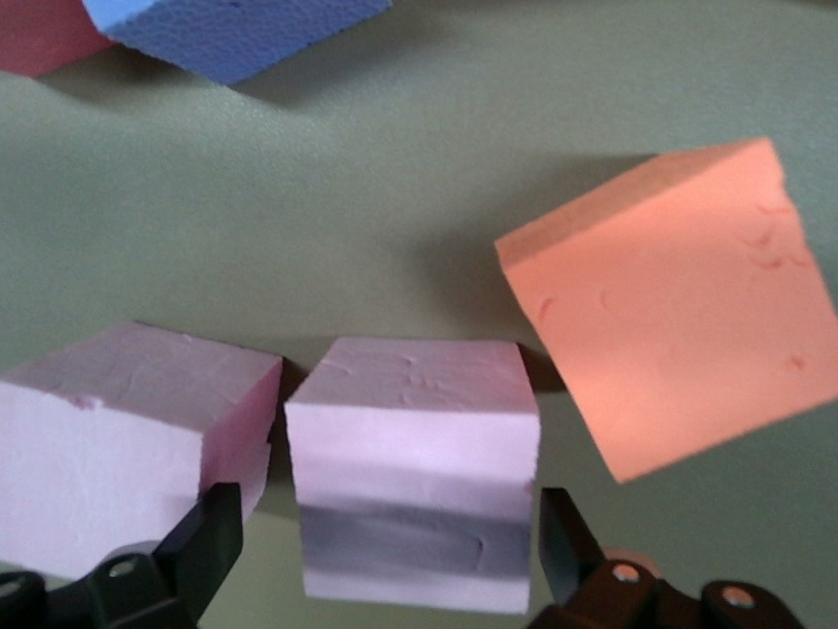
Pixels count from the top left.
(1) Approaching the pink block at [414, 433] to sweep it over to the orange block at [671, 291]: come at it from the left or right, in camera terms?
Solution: left
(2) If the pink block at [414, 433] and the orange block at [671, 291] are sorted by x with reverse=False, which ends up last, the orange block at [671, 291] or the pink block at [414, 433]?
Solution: the orange block
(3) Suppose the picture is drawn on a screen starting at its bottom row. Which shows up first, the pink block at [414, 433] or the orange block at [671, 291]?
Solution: the pink block
